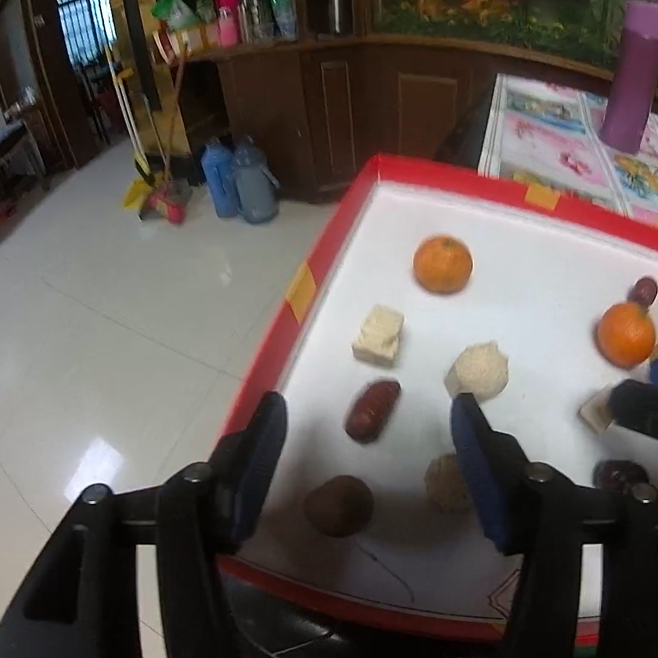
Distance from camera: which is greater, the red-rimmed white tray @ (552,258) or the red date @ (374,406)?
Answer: the red-rimmed white tray
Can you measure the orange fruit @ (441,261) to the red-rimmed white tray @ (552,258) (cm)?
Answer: roughly 9.6 centimetres
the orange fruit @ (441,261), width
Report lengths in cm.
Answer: roughly 3.2 centimetres
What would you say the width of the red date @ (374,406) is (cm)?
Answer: roughly 1.6 centimetres
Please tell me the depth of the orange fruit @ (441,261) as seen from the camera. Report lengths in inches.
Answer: roughly 7.5 inches
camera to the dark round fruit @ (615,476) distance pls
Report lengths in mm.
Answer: roughly 121 millimetres
